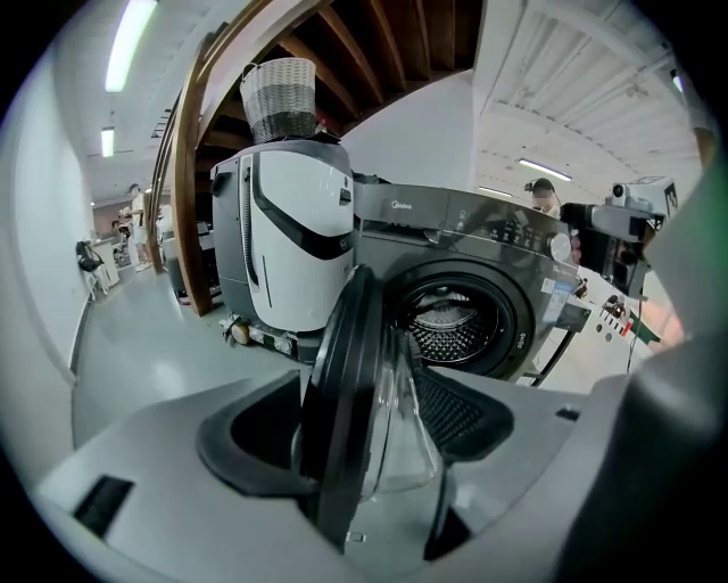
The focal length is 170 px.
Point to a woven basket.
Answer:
(280, 98)

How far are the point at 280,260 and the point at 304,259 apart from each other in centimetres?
10.0

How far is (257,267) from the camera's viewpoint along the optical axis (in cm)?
66.5

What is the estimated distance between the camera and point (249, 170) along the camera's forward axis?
52.3 cm

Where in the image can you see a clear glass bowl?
(402, 428)

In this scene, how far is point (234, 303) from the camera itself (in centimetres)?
80.9

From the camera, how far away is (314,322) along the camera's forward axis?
0.77 meters

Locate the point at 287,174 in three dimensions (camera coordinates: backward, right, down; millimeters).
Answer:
(-533, -282, -423)

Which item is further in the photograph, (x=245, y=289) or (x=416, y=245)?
(x=245, y=289)

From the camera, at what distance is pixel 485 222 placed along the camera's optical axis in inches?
12.37

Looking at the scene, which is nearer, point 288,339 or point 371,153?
point 288,339

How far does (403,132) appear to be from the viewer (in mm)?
1333

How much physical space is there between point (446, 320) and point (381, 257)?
1.885 feet

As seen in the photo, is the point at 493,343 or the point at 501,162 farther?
the point at 501,162

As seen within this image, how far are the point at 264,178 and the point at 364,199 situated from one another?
0.45 metres

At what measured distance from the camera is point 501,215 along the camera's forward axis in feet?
0.97

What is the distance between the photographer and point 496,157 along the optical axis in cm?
272.3

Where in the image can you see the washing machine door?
(340, 387)

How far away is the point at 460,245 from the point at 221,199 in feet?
3.14

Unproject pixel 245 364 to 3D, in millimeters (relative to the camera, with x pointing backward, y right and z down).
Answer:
(-822, -679, 432)
